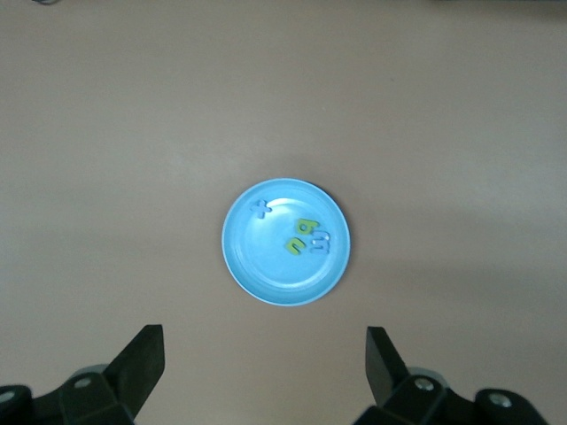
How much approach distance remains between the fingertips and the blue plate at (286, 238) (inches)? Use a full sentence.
To be level with the blue plate at (286, 238), the gripper must still advance 15.2in.
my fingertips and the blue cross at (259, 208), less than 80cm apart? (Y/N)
Y.
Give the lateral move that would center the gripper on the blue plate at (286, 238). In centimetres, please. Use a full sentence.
The lateral move that lines the hand up with the blue plate at (286, 238) is 1.0cm to the right.
